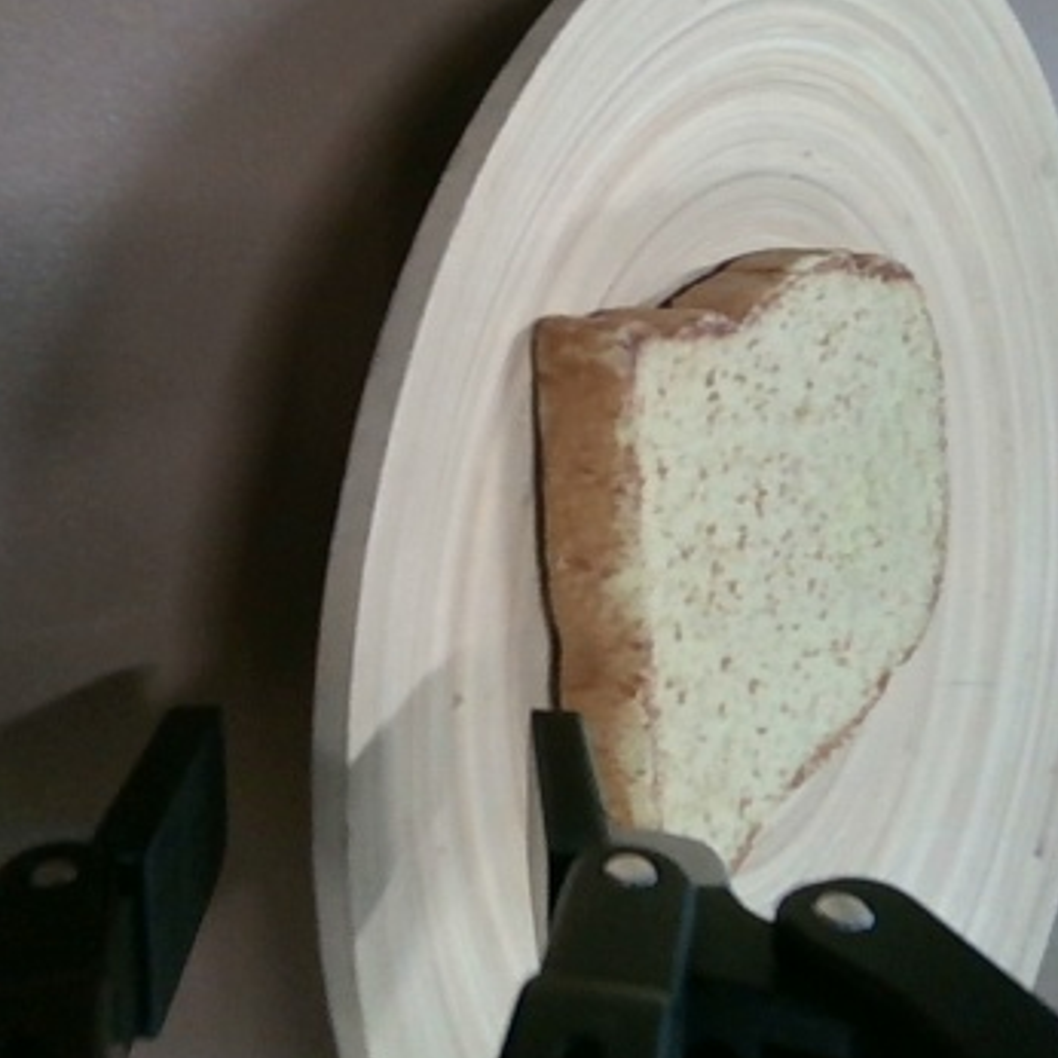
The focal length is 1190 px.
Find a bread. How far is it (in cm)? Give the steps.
Pixel: (775, 527)
Edge pixels: (732, 259), (756, 840)
Size in the image = sqrt((756 - 732)^2 + (840 - 259)^2) = 581 px
True size: about 11.8 cm
Distance from the camera = focal length * true size / size in the image = 1190 * 11.8 / 581 = 24.2 cm
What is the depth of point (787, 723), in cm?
24.8
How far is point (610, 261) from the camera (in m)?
0.218
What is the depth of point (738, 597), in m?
0.230
